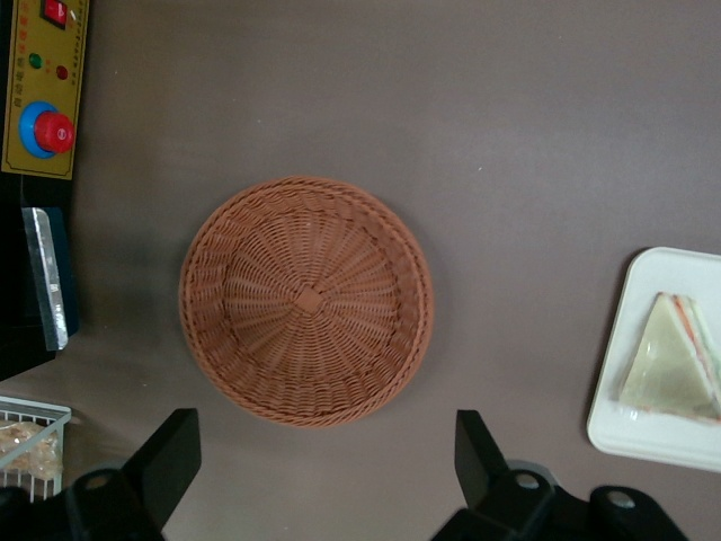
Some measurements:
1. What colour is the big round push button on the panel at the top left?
The big round push button is red.
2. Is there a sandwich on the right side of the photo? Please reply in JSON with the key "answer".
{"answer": "yes"}
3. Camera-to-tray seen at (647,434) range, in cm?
approximately 55.3 centimetres
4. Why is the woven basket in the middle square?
The woven basket in the middle is actually round, not square.
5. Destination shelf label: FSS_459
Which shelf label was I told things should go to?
The destination shelf label is FSS_459.
